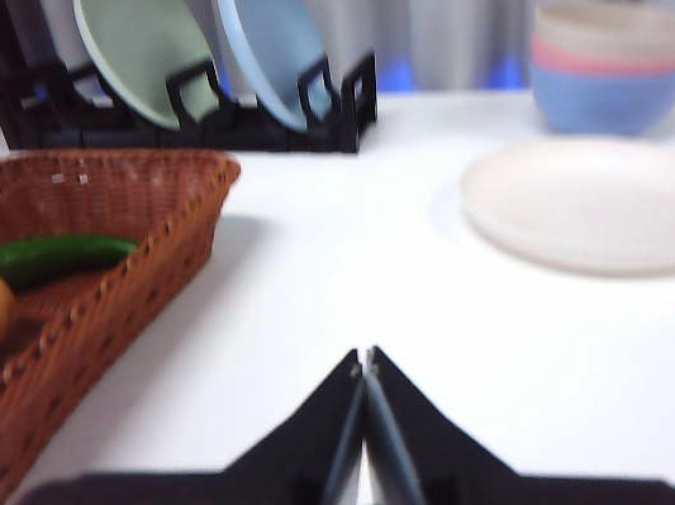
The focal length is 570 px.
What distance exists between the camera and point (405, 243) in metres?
0.419

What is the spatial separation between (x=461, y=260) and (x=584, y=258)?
80 millimetres

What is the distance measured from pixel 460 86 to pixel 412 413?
72.2 centimetres

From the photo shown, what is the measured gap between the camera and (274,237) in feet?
1.462

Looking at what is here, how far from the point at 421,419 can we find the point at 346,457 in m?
0.015

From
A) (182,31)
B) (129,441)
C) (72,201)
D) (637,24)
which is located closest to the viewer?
(129,441)

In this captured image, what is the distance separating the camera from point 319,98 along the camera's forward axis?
0.638m

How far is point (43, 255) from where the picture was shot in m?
0.365

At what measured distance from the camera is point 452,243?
0.412 meters

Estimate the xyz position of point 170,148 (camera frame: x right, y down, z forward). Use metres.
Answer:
(-0.181, -0.113, 0.631)

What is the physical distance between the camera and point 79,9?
0.547m

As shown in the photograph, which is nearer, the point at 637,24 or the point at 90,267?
the point at 90,267

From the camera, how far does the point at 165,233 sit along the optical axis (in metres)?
0.320

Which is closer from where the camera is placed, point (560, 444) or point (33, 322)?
point (560, 444)

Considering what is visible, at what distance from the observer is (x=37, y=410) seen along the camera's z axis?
0.254 meters

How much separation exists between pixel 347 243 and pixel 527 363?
17.4 cm

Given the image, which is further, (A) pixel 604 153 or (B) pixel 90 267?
(A) pixel 604 153

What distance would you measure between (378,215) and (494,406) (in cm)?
22.2

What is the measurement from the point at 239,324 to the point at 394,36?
55.8 cm

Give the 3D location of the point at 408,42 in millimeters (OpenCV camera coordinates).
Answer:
(96, -283, 766)

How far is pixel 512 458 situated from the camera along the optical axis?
0.808 ft

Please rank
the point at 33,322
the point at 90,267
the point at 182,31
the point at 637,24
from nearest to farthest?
the point at 33,322
the point at 90,267
the point at 637,24
the point at 182,31

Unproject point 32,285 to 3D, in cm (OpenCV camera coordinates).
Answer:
(-19.1, 2.1, 36.9)
